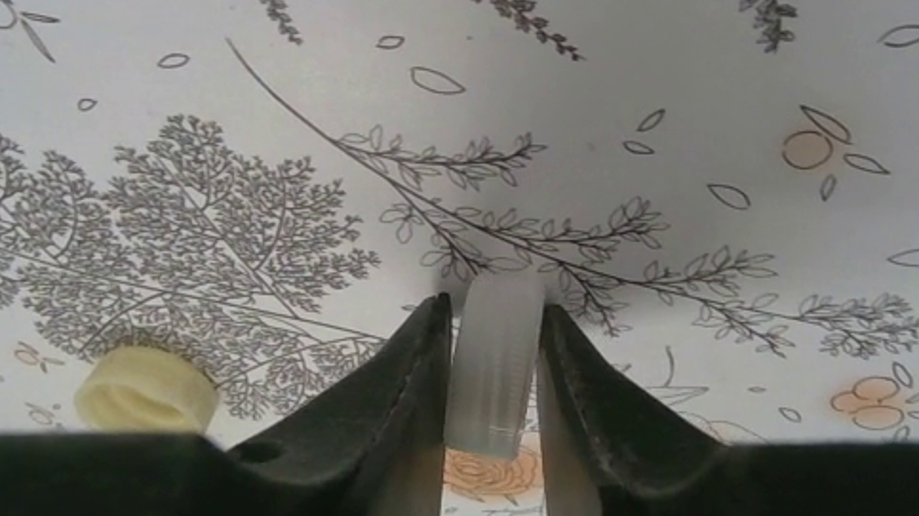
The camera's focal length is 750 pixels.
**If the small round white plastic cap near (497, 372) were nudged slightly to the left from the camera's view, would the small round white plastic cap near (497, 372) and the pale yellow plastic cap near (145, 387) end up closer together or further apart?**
Closer together.

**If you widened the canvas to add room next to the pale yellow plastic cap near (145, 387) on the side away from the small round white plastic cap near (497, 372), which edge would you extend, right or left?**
Left.

